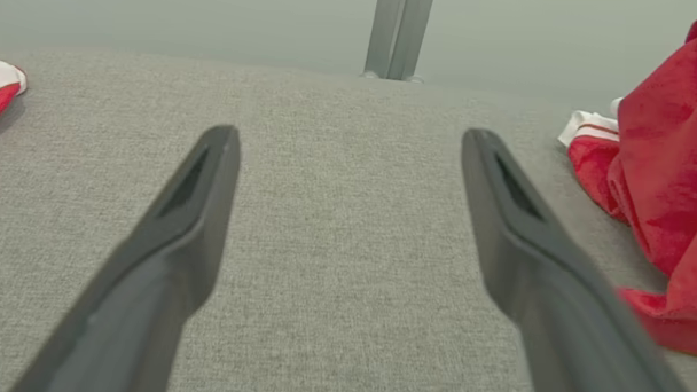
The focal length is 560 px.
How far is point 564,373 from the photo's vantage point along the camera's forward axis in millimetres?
67

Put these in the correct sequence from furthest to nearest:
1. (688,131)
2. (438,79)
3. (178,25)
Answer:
(438,79) → (178,25) → (688,131)

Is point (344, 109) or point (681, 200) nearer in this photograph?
point (681, 200)

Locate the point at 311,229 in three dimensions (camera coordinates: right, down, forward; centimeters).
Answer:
(-1.9, 1.7, 29.6)

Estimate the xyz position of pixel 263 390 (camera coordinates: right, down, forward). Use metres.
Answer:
(-0.033, 0.074, 0.227)

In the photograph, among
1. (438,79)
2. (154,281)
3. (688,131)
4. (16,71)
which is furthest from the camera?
(438,79)

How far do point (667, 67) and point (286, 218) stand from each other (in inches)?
8.67

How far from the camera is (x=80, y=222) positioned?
0.902 feet

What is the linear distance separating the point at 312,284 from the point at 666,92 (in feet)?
0.692

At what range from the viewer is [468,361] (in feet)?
0.827

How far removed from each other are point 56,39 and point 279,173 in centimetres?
56.0

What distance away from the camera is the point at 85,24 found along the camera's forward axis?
0.711 meters

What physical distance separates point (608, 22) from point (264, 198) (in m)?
0.686

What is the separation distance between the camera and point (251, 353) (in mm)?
237

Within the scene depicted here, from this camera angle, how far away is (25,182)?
29.2cm

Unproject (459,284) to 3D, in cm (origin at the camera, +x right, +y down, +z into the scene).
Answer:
(5.4, 4.2, 28.3)

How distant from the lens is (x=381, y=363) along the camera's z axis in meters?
0.244

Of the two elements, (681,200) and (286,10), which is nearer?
(681,200)

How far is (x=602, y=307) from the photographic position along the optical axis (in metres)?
0.070

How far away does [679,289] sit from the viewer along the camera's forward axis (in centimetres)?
25.5

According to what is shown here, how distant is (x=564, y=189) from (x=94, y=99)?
1.037ft

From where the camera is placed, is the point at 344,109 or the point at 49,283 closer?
the point at 49,283

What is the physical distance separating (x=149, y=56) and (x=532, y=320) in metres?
0.428
